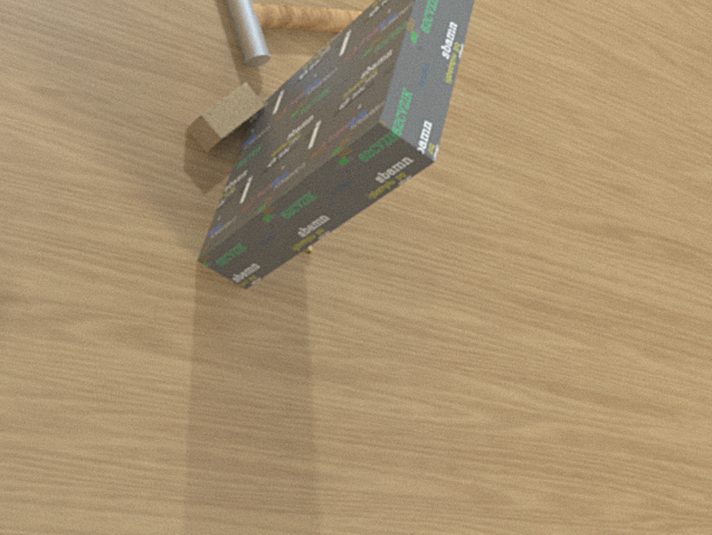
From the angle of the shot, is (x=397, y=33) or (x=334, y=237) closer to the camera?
(x=397, y=33)

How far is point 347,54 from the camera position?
960 millimetres

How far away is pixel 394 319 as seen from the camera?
44.75 inches

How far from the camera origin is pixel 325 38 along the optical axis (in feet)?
4.034

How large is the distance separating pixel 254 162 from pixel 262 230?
100 mm

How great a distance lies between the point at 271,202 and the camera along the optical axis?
0.922 metres

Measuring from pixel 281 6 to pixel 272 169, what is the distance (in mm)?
281

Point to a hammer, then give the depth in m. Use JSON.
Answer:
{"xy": [271, 16], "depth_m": 1.157}

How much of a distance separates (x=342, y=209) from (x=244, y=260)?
0.137 m

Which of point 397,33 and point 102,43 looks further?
point 102,43

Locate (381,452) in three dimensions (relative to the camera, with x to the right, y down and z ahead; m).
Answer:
(0.025, 0.181, 1.063)

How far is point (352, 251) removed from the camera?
1.137 meters

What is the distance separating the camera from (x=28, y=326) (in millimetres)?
895

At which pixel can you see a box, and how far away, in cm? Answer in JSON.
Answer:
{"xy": [344, 127], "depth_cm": 86.5}

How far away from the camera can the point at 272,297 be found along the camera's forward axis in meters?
1.053

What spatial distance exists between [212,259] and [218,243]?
26mm

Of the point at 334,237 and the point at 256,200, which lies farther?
the point at 334,237

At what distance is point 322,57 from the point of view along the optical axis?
1.019 m

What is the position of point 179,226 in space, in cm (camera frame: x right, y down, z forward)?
(-16.5, -3.8, 101.9)
